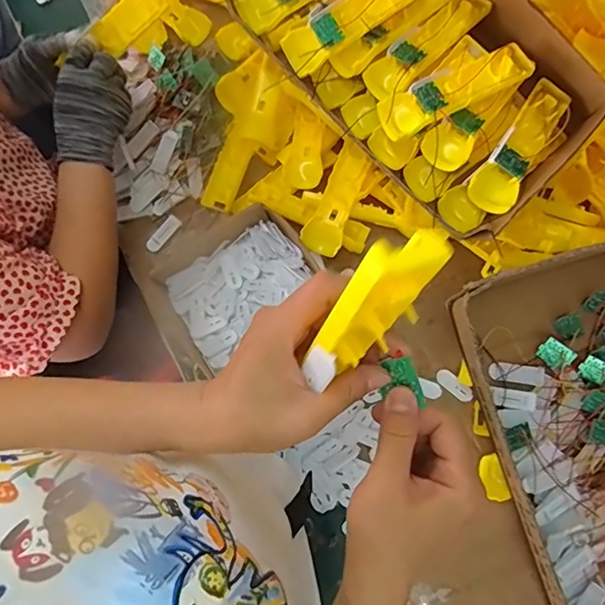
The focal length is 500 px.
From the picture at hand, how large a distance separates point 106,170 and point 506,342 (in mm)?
506

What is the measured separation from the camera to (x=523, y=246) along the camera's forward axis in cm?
60.8

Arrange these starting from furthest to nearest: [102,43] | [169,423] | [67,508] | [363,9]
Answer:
[102,43] > [363,9] > [169,423] > [67,508]

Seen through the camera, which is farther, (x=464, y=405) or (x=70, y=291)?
(x=464, y=405)

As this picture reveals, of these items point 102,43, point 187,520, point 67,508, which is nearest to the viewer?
point 67,508

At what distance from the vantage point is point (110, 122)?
1.908 feet

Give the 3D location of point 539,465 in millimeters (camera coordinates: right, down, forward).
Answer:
(254, 175, 537)

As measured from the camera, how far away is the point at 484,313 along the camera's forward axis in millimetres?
583

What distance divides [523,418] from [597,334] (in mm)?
128

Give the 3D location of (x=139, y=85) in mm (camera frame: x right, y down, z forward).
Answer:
(-226, -301, 696)

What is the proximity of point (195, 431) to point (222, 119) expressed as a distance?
505 mm

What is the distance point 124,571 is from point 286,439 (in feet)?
0.365

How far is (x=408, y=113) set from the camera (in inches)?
20.94

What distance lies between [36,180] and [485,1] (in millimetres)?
563

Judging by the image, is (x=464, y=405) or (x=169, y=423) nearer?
(x=169, y=423)

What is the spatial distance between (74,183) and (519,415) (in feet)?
1.832

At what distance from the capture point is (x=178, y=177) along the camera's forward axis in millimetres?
689

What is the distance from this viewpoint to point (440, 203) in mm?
569

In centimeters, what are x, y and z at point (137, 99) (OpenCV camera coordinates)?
(-22.7, -27.9, 68.8)

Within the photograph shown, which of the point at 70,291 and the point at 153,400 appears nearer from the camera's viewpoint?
the point at 153,400

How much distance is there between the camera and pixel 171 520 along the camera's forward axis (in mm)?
248

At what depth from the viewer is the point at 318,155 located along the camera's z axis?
65.9 centimetres

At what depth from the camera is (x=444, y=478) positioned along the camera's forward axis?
0.294 m
